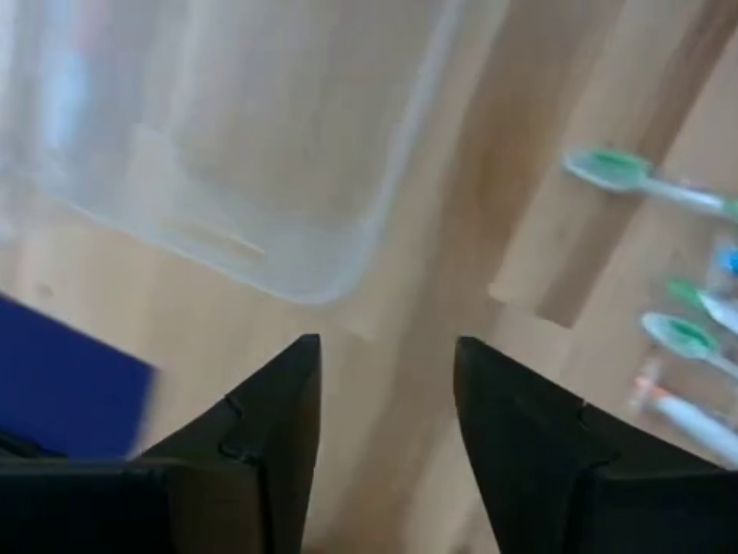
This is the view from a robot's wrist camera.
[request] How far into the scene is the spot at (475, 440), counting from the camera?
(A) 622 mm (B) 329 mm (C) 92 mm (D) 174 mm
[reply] (C) 92 mm
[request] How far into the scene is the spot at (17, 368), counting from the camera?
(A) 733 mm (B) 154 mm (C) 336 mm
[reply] (C) 336 mm
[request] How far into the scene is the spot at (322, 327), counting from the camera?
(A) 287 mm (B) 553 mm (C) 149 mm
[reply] (A) 287 mm
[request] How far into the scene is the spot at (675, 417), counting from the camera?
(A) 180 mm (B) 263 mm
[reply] (B) 263 mm
